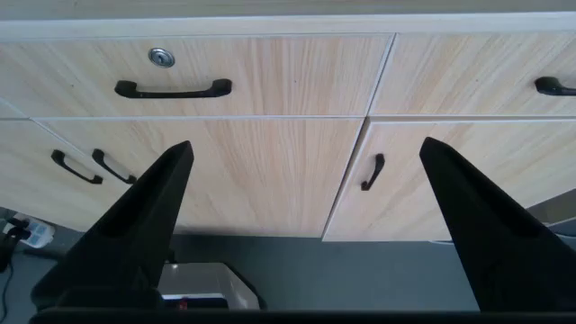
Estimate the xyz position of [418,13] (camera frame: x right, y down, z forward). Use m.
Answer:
(0.110, -0.125, 0.244)

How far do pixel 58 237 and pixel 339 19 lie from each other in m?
1.25

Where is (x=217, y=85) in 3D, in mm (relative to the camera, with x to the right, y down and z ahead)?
(-75, -82, 314)

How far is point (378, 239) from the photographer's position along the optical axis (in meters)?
1.02

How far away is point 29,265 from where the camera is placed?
1015mm

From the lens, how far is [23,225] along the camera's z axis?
3.412 ft

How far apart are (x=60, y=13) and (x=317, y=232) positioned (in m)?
0.86

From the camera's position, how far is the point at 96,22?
0.25 metres

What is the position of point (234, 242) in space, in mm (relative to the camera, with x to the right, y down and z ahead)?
(-190, 287, 1054)

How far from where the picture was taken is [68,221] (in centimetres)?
95.6

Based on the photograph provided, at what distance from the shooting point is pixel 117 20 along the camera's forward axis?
0.25 metres

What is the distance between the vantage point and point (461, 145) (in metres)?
0.45

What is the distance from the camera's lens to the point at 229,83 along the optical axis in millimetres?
317

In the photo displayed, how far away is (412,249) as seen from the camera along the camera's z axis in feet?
3.42
